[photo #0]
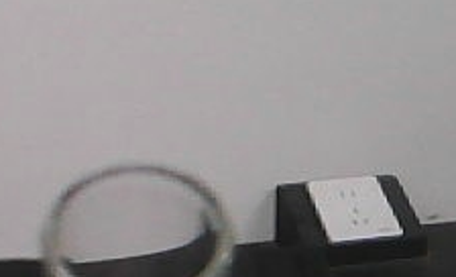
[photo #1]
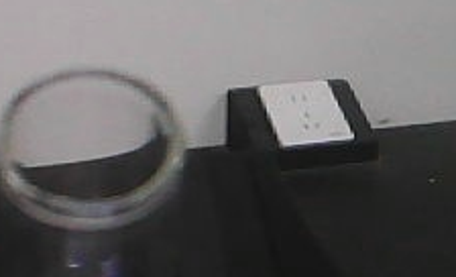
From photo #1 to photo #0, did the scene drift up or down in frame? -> down
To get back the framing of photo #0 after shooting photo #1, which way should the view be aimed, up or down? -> up
